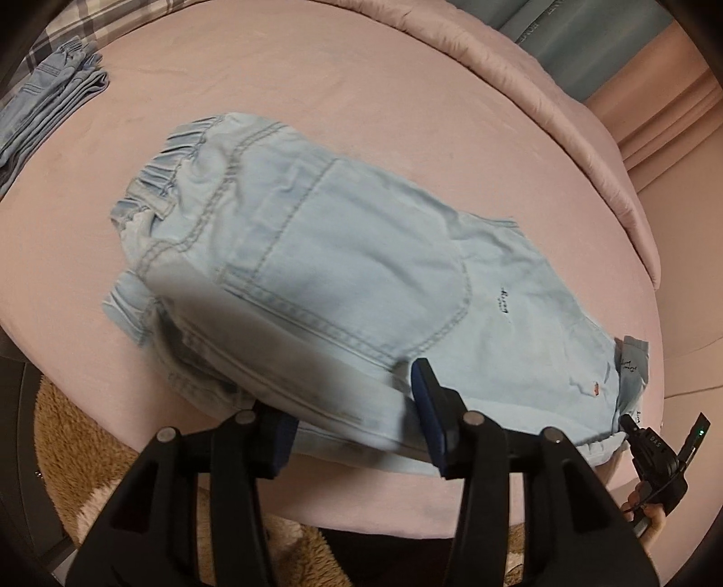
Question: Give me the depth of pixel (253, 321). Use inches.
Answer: around 3.6 inches

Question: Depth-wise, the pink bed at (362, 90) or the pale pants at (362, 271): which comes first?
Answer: the pale pants

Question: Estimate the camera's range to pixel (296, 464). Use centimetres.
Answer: around 11.9 centimetres

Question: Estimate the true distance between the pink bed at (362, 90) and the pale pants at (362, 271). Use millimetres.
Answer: around 232 millimetres

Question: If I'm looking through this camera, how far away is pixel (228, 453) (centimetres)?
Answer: around 5.6 centimetres

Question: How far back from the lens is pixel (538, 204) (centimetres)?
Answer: around 30.2 centimetres

